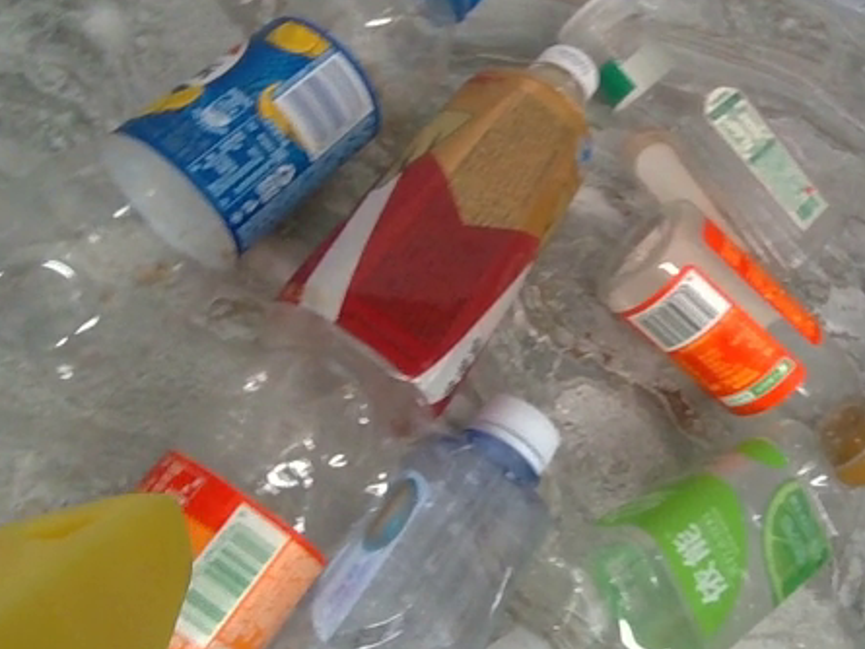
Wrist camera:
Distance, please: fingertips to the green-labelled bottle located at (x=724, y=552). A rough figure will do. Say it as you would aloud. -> twenty centimetres
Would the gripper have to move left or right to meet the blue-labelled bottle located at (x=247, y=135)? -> left
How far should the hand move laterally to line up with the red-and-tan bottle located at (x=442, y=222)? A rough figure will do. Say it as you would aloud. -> four centimetres left
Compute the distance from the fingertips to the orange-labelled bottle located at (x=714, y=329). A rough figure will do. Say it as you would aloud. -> twenty-three centimetres
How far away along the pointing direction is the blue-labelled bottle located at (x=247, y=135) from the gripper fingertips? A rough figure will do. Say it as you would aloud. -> seventeen centimetres
